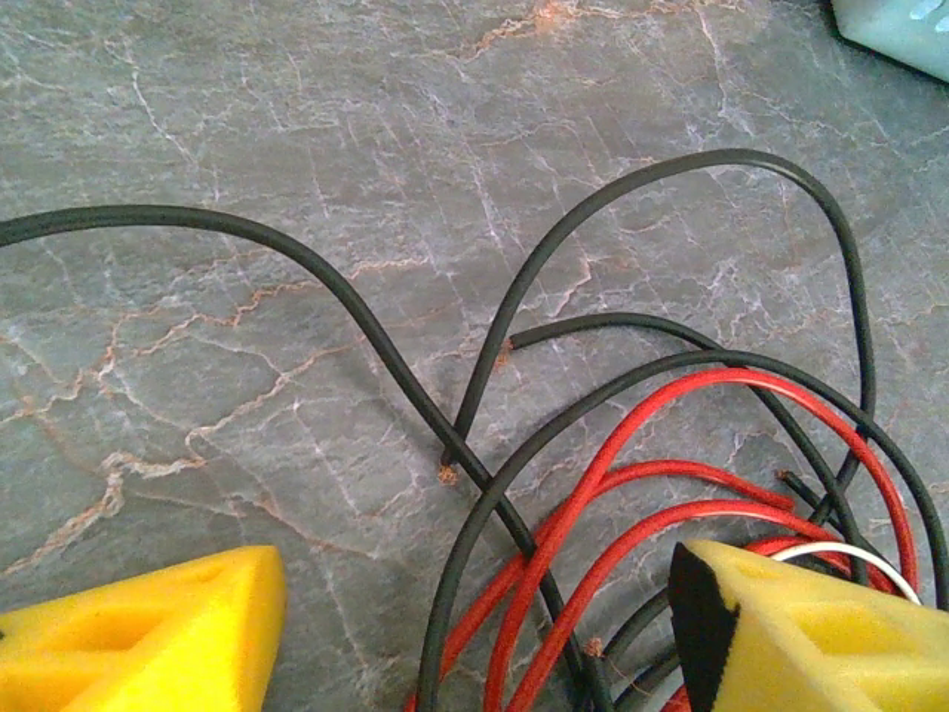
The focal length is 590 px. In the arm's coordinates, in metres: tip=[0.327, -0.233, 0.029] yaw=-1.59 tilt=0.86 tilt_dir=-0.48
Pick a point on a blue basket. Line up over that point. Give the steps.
Blue basket: at (908, 30)
Spot straight below the gripper: (455, 571)
Offset right in the image: about 0.172 m
Offset up in the image: about 0.177 m
Image right, in the arm's axes = (cos(yaw), sin(yaw)) = (cos(-1.59), sin(-1.59)) = (-0.019, -1.000)
Image up, in the arm's axes = (-sin(yaw), cos(yaw)) = (1.000, -0.019)
Move = offset right * image right + offset up * image up = 0.172 * (-0.019, -1.000) + 0.177 * (1.000, -0.019) = (0.174, -0.175) m
Goal = tip + move = (0.327, -0.233) + (0.174, -0.175) = (0.501, -0.408) m
Length of the move = sqrt(0.174^2 + (-0.175)^2) = 0.247 m
Lined up to begin with (within 0.02 m)? 0.247 >= 0.02, so no
